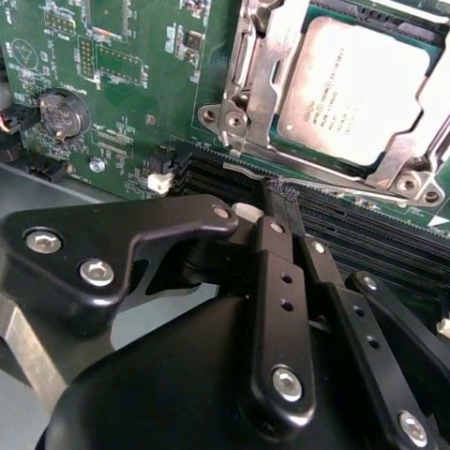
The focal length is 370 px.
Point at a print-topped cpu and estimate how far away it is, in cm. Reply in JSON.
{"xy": [352, 88], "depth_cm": 12.1}
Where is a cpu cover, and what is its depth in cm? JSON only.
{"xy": [258, 86], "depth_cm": 13.0}
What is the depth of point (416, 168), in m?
0.136
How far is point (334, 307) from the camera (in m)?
0.094
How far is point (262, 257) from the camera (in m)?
0.099
